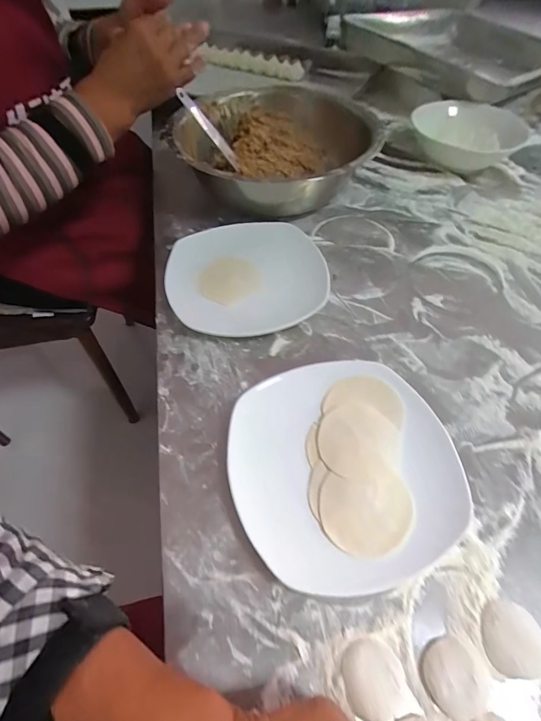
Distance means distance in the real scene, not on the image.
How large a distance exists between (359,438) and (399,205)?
15.32 inches

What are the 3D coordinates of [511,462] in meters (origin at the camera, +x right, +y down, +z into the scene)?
(0.208, 0.088, 0.321)

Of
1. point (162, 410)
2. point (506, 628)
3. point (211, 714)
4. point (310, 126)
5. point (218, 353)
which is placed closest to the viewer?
point (211, 714)

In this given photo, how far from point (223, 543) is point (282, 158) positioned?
509 millimetres

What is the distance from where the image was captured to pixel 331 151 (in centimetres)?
62.3

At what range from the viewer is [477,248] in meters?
0.482

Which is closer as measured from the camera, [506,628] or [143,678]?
[143,678]

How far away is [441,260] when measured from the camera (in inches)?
18.51

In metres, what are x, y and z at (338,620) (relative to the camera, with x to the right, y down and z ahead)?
(0.047, 0.179, 0.256)

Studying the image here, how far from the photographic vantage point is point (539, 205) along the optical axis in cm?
54.7

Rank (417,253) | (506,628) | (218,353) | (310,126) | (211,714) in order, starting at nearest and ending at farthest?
(211,714) → (506,628) → (218,353) → (417,253) → (310,126)

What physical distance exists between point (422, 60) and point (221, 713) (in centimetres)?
107.0

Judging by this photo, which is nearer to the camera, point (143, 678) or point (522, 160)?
point (143, 678)

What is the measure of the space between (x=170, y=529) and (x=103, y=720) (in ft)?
0.403

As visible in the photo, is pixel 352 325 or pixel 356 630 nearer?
pixel 356 630

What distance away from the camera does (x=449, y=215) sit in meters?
0.526

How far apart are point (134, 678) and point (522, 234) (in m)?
0.610

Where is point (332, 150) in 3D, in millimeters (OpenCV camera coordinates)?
(104, -351, 622)

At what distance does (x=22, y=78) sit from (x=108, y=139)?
20.3 centimetres

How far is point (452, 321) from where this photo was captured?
1.351ft

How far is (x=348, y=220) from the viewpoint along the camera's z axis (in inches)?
20.42

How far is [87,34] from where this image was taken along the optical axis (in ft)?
1.839

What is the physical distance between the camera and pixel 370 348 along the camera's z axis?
1.285 feet
